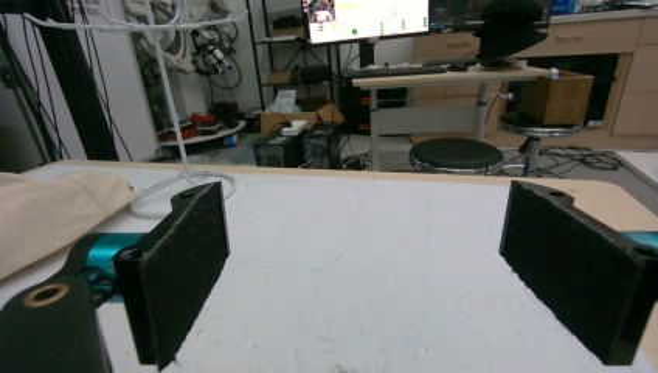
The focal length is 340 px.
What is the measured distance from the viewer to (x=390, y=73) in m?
1.53

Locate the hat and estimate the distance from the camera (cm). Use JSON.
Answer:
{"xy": [53, 213], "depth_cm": 33.3}

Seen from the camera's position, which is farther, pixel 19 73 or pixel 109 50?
pixel 109 50

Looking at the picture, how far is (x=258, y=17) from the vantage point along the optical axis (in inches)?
126.41

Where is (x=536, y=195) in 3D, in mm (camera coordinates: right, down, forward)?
(53, 2, 86)

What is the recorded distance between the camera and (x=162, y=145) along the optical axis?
2.75 m

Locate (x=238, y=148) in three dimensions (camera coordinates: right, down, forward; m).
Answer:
(-0.784, -0.323, 2.916)

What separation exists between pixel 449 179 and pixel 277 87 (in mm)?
3136

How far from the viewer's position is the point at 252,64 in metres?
3.39

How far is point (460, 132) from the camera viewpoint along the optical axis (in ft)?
7.36

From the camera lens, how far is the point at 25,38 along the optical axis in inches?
54.92

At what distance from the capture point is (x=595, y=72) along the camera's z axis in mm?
2182

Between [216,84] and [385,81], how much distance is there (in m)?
2.60

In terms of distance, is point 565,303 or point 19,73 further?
point 19,73

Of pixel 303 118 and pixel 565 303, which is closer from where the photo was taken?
pixel 565 303

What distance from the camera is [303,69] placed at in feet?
10.23

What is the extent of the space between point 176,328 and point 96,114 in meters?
1.57

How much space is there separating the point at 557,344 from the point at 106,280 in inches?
9.49
